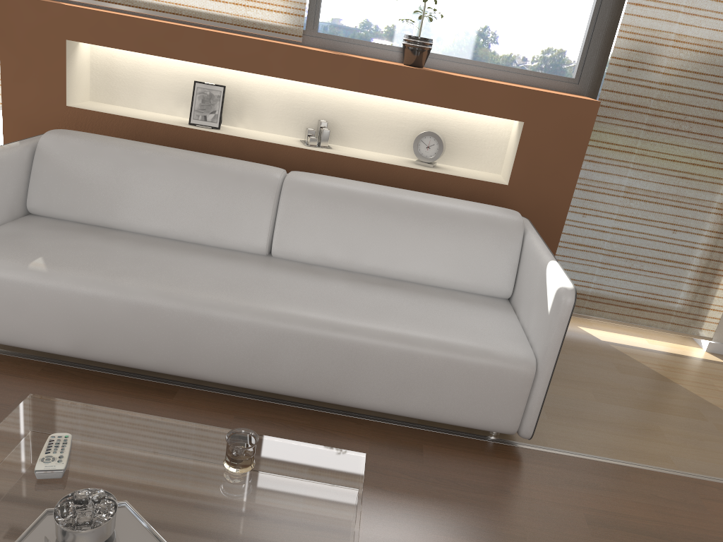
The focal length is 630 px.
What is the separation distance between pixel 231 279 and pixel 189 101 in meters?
1.42

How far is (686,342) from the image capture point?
355 cm

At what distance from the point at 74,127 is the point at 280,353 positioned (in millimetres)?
1830

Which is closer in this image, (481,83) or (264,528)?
(264,528)

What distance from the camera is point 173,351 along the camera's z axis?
7.23 feet

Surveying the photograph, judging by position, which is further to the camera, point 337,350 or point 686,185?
point 686,185

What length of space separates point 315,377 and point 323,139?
1.46 m

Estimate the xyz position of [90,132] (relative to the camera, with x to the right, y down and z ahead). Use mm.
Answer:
(-1369, -702, 3166)

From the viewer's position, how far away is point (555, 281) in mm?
2151

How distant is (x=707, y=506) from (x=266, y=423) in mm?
1562

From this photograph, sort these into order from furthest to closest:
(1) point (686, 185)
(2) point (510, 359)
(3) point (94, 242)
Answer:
(1) point (686, 185)
(3) point (94, 242)
(2) point (510, 359)

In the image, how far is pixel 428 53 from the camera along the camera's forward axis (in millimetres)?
3048

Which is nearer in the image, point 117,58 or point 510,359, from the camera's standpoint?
point 510,359

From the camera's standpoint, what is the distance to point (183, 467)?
1.49m

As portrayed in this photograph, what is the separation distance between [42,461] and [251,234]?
1.40 metres

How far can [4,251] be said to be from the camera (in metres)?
2.24

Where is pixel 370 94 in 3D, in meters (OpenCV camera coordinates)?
(0.04, -0.85, 3.02)

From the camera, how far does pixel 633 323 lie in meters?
3.44

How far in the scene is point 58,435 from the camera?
1.50 metres

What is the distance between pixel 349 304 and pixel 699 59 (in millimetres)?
2081

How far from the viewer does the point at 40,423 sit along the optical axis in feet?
5.07

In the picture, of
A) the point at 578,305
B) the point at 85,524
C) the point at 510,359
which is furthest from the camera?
the point at 578,305

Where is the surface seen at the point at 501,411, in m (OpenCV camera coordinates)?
(0.50, 0.50, 2.21)
